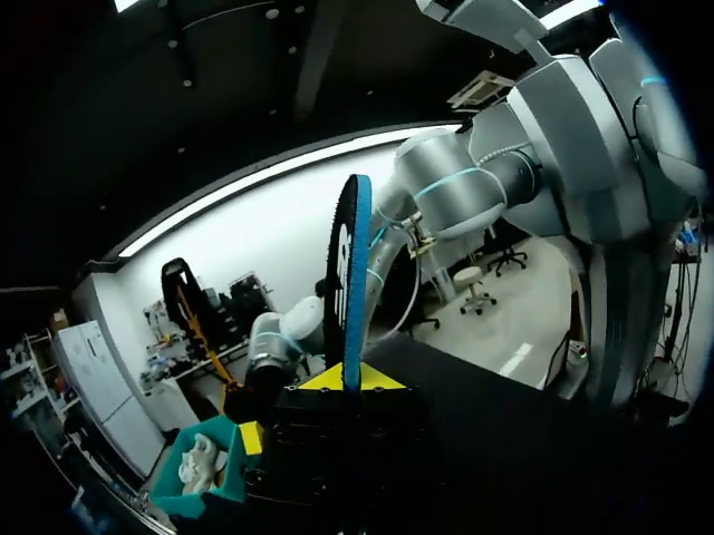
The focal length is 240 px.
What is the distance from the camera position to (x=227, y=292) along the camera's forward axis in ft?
8.955

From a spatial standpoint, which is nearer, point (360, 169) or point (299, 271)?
point (299, 271)

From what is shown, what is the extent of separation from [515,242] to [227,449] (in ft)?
14.232

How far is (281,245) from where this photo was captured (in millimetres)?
2973

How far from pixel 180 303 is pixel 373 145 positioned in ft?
11.337

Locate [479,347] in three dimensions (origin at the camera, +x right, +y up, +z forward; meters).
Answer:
(1.038, -0.619, 1.720)

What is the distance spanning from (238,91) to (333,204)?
2001mm

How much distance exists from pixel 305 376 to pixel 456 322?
6.205ft

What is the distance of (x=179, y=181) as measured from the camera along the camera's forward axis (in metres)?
2.250

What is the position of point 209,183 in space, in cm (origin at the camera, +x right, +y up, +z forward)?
(-184.9, 114.1, 241.2)

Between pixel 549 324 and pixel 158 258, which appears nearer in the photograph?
pixel 549 324

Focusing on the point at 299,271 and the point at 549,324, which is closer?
the point at 549,324

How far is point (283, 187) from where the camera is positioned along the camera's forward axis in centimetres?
301.2

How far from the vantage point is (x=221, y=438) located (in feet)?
1.849

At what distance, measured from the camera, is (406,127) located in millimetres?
3165

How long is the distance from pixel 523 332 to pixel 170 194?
13.509 ft

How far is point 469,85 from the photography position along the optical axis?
7.350ft

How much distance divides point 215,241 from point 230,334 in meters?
1.249

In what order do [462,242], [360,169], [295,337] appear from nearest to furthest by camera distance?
1. [295,337]
2. [360,169]
3. [462,242]

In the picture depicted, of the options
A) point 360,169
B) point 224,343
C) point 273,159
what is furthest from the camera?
point 360,169

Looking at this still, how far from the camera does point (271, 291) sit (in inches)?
114.59

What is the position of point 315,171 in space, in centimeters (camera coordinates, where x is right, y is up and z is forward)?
(-58.0, 147.5, 314.2)

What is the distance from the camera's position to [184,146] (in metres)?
2.086
